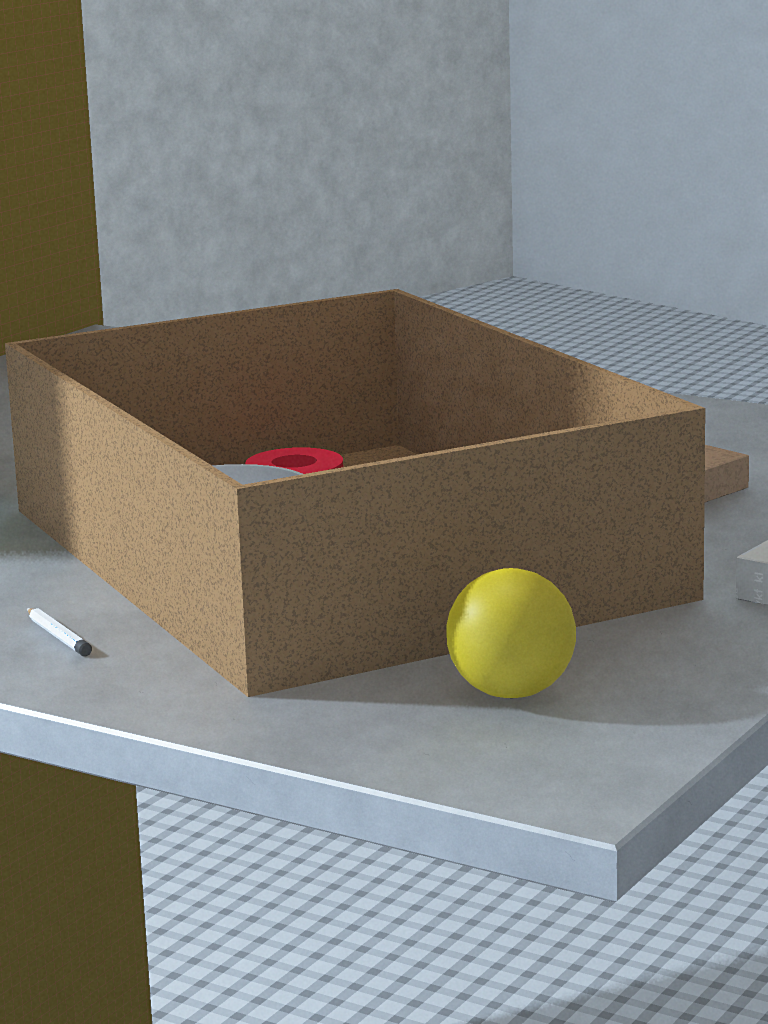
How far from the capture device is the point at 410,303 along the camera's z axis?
170.0 cm

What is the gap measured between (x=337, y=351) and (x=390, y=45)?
4.303 meters

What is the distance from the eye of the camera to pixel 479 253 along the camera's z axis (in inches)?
245.59

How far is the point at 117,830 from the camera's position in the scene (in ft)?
7.621

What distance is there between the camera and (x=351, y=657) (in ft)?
4.331

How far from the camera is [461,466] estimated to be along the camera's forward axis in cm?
132.0

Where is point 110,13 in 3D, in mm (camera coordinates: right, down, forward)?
(-618, -1127, 5322)

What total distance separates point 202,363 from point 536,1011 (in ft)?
3.906

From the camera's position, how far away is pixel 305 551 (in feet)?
4.229

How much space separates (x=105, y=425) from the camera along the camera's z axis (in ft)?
4.723

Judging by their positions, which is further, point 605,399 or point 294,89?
point 294,89

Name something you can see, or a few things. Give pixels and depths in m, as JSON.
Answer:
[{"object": "pencil", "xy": [60, 632], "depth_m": 1.385}]

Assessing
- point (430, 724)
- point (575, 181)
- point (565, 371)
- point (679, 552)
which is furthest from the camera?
point (575, 181)

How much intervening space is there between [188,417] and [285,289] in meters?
4.183

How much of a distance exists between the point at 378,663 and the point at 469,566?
0.249 ft

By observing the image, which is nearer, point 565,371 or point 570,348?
point 565,371

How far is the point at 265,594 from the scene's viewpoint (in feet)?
4.215

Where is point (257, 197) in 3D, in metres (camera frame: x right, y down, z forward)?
(-0.307, -0.763, 5.709)
